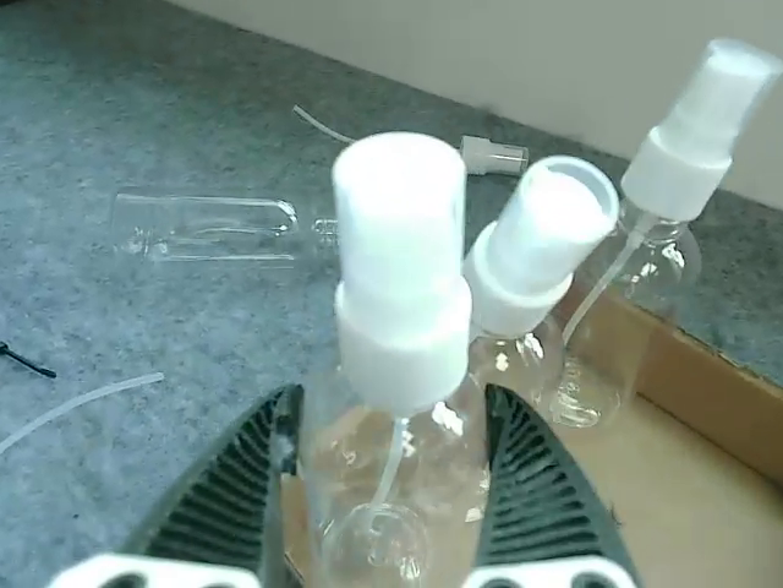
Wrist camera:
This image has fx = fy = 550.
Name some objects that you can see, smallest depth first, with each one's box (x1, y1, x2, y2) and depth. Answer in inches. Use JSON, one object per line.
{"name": "white spray nozzle", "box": [333, 132, 471, 418], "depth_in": 3.5}
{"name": "white spray nozzle", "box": [488, 156, 619, 294], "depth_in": 3.7}
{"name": "white spray nozzle", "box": [622, 39, 783, 222], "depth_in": 5.6}
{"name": "clear plastic bottle", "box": [470, 316, 565, 403], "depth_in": 5.6}
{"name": "thin white plastic tube", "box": [563, 213, 657, 345], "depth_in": 6.4}
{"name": "clear plastic bottle", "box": [541, 200, 701, 428], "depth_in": 7.7}
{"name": "cardboard box", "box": [284, 300, 783, 588], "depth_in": 8.4}
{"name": "thin white plastic tube", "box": [0, 372, 164, 456], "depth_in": 8.9}
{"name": "clear plastic bottle", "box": [110, 187, 336, 268], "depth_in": 12.0}
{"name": "white spray nozzle", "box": [460, 136, 529, 176], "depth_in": 13.0}

